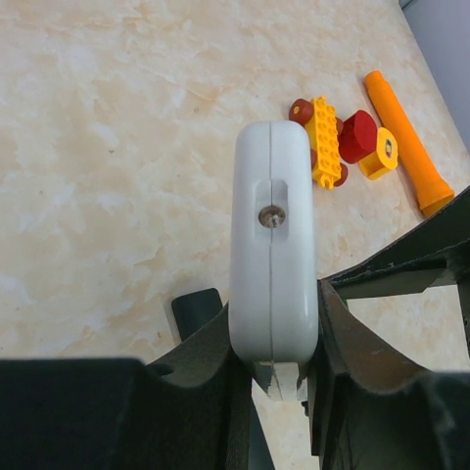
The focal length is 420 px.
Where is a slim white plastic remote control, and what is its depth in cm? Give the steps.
Pixel: (273, 245)
Opposite edges: (230, 260), (315, 260)
Apparent size = 315 − 230 = 85 px
Real size ≈ 1.8 cm
Depth = focal length × real size ÷ apparent size = 420 × 1.8 ÷ 85 = 8.9 cm
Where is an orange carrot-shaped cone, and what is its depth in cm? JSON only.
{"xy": [406, 142], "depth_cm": 57.7}
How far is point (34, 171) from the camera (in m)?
0.29
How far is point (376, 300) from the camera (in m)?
0.47
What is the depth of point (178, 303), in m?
0.31
